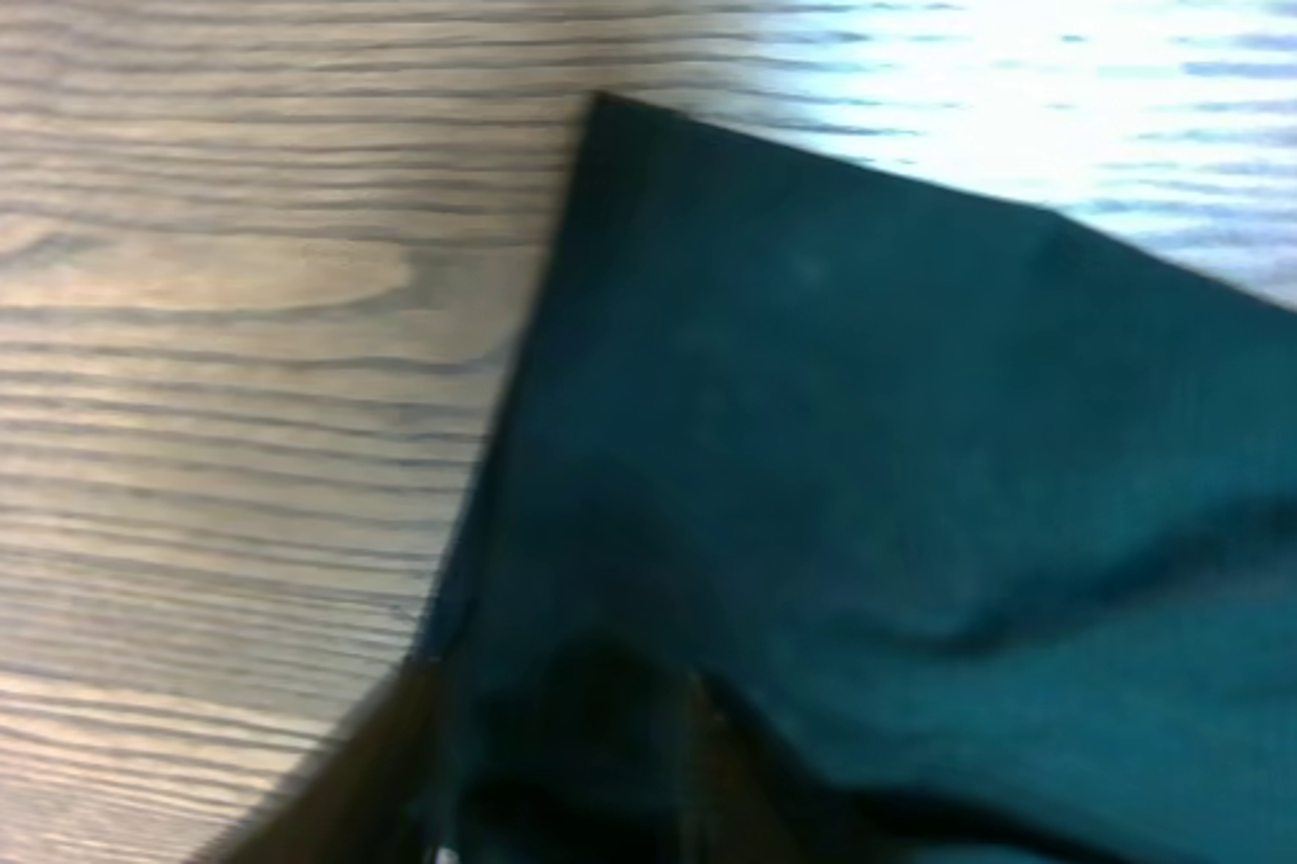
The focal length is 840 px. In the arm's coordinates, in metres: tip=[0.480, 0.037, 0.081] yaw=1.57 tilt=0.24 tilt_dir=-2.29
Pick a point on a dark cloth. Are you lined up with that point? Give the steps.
Dark cloth: pixel (931, 478)
Going straight down, the gripper lands at: (634, 456)
Error right in the picture: about 0.057 m
Error up in the picture: about 0.001 m
Picture right, in the arm's axes = (cos(yaw), sin(yaw)) = (cos(1.57), sin(1.57)) = (0.001, 1.000)
Picture up, in the arm's axes = (-sin(yaw), cos(yaw)) = (-1.000, 0.001)
Move = error right * picture right + error up * picture up = 0.057 * (0.001, 1.000) + 0.001 * (-1.000, 0.001) = (-0.001, 0.057) m
Goal = tip + move = (0.480, 0.037) + (-0.001, 0.057) = (0.479, 0.094) m
Distance to move = sqrt((-0.001)^2 + 0.057^2) = 0.057 m
Lined up (within 0.02 m)? 0.057 >= 0.02, so no
